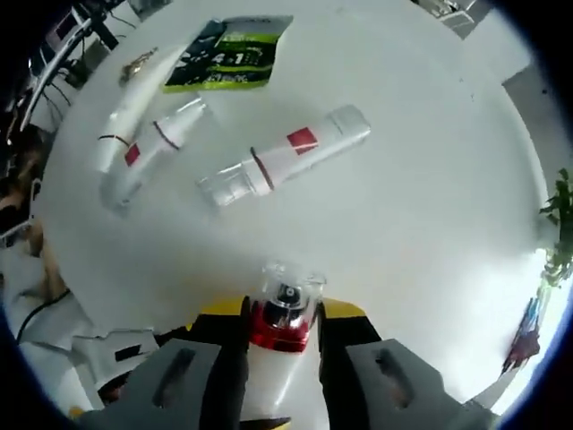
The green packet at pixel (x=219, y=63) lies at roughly 0.140 m from the camera.
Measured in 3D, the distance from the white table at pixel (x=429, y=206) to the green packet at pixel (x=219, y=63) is 0.248 m.
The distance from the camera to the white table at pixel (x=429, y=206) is 0.135 m.
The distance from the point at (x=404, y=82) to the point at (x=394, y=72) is 0.018 m.
